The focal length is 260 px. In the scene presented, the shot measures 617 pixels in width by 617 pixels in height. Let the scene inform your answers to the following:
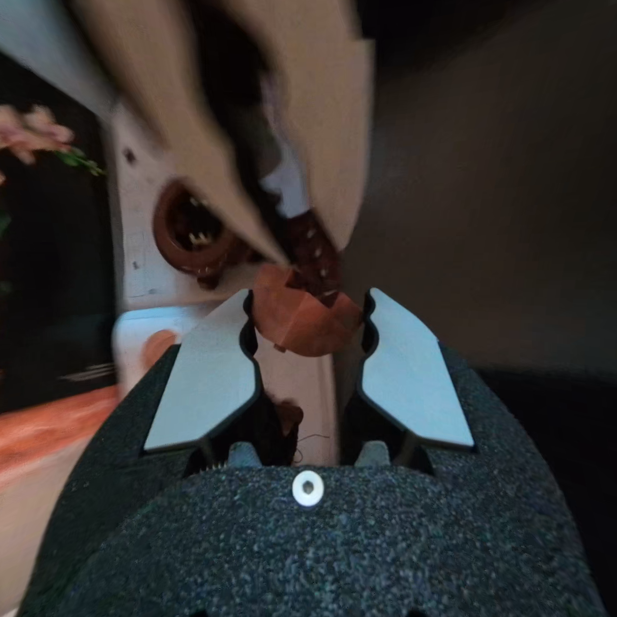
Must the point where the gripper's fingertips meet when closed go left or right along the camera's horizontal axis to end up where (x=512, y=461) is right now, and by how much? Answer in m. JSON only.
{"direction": "right", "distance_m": 0.045}

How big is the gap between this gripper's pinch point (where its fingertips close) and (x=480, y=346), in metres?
0.115

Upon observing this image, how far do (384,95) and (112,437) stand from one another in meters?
0.233

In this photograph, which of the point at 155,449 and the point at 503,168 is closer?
the point at 155,449

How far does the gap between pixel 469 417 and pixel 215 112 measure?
11.4 cm

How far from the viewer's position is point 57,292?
186 millimetres

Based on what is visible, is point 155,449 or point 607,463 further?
point 607,463

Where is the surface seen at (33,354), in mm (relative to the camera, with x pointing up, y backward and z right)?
(-30, -169, -180)

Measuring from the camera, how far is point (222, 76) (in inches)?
3.25

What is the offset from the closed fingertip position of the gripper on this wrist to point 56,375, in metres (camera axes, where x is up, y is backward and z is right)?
(-0.055, -0.036, -0.176)

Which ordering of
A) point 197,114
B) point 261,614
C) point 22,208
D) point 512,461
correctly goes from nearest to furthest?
point 261,614, point 512,461, point 197,114, point 22,208

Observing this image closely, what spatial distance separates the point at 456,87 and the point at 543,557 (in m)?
0.228

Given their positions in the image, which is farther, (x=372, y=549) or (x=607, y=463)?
(x=607, y=463)

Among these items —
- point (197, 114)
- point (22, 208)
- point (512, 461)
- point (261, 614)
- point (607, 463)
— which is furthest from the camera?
point (22, 208)

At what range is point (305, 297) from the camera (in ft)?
0.328

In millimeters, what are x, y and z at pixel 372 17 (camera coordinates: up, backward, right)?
(181, -161, 40)

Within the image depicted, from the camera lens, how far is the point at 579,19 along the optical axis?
0.494ft

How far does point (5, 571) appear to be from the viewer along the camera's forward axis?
0.241m

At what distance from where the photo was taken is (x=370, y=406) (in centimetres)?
6.9

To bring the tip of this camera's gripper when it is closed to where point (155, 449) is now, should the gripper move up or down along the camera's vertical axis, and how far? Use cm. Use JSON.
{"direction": "down", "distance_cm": 4.2}

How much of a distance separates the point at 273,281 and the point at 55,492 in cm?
30.4

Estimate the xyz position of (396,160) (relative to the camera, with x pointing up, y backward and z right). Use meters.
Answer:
(0.100, -0.175, 0.059)

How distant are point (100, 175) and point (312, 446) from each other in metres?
0.285

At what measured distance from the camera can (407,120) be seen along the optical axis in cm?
17.3

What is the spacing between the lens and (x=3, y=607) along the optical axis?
239 millimetres

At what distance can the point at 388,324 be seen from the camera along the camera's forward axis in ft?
0.326

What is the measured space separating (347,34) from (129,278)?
0.235m
